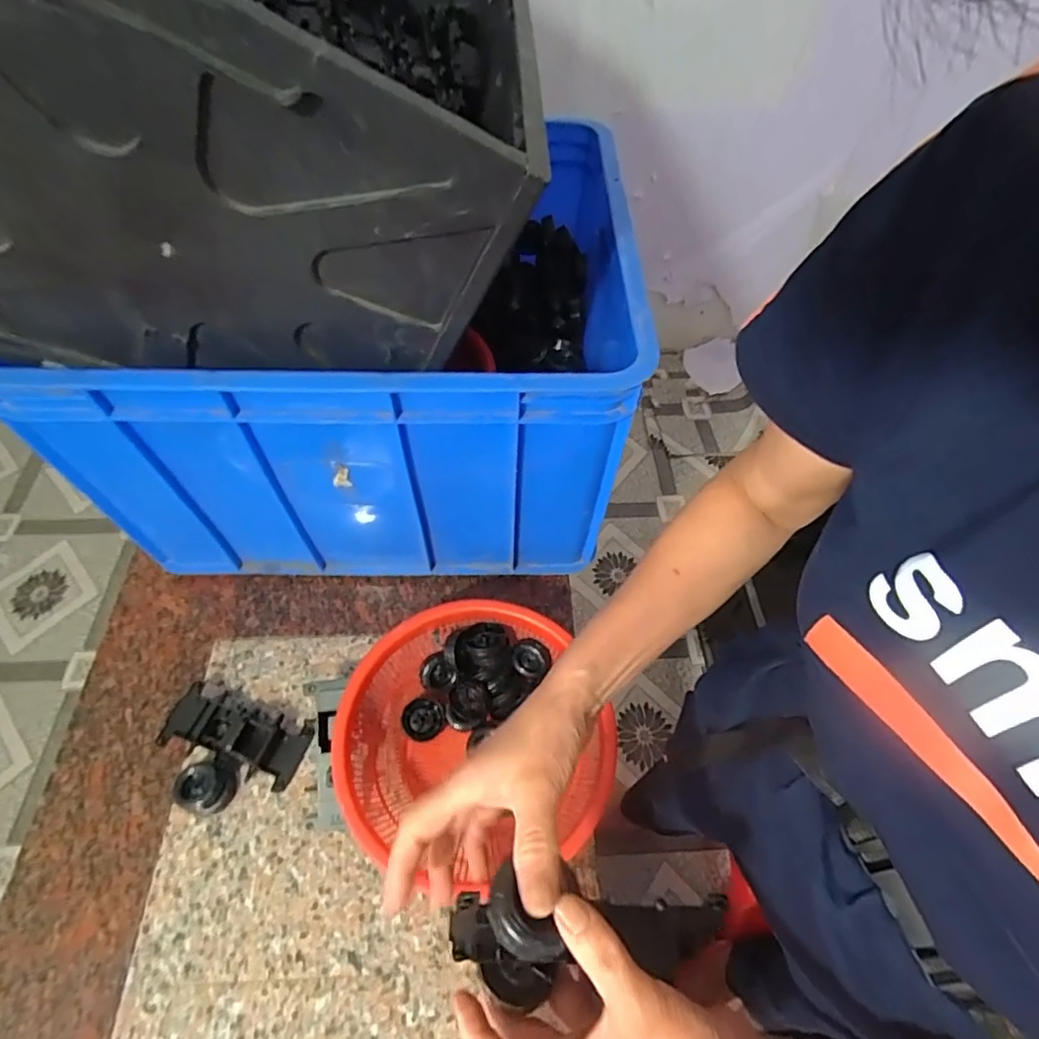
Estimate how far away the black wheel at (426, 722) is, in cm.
63.4
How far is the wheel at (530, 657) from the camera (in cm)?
64.0
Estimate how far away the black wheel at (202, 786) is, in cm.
58.9
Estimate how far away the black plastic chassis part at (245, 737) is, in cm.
61.5
